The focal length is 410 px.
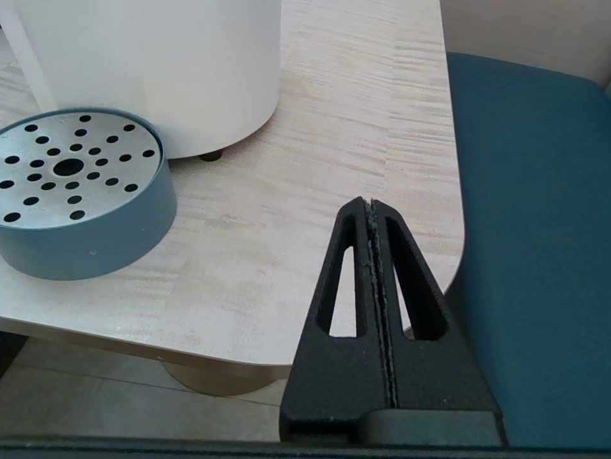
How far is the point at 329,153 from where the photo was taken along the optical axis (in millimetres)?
362

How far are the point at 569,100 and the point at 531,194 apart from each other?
423 millimetres

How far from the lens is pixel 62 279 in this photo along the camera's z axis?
0.261 m

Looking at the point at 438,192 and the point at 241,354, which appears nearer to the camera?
the point at 241,354

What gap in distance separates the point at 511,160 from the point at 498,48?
0.527m

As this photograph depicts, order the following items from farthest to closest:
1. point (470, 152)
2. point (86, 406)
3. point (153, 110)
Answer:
point (86, 406) > point (470, 152) > point (153, 110)

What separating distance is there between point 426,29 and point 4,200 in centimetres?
53.5

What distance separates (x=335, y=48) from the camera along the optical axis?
501mm

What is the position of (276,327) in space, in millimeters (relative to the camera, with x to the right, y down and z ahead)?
(-17, 59, 246)

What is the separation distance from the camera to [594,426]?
472 mm

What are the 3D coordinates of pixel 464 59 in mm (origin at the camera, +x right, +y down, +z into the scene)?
(442, -471, 1099)

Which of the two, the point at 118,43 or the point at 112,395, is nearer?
the point at 118,43

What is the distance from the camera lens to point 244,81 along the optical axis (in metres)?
0.315

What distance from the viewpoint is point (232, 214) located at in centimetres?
30.8

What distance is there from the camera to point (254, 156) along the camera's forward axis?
35.5 cm

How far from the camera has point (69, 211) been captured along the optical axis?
0.795 ft

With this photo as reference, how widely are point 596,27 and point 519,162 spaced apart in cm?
60.6
